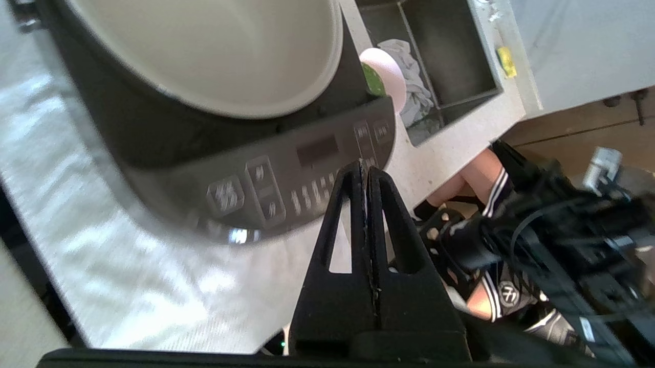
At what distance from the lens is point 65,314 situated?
0.288 metres

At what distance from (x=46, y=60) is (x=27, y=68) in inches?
0.64

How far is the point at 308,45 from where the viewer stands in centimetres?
31.6

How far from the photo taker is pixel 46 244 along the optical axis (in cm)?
28.8

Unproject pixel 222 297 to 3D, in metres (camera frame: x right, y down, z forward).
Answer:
(-0.120, 0.122, 0.370)

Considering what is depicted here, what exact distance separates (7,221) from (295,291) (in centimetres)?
28.9

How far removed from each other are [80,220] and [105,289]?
0.224 feet

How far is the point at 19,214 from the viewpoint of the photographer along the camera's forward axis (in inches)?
11.08

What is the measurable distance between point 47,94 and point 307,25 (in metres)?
0.248

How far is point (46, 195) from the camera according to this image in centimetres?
29.2

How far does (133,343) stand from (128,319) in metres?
0.024

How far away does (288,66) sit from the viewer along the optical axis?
1.016 feet

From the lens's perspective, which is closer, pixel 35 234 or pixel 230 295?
pixel 35 234

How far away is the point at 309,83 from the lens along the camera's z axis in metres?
0.309

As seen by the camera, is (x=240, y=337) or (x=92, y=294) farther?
(x=240, y=337)

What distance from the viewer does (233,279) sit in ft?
1.248

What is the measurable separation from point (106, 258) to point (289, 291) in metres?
0.203

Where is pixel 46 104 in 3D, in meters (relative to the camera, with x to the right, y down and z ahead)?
(-0.258, -0.077, 0.299)

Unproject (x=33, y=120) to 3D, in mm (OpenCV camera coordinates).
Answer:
(-265, -61, 293)

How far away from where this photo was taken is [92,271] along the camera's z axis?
0.304 metres

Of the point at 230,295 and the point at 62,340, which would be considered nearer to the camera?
the point at 62,340
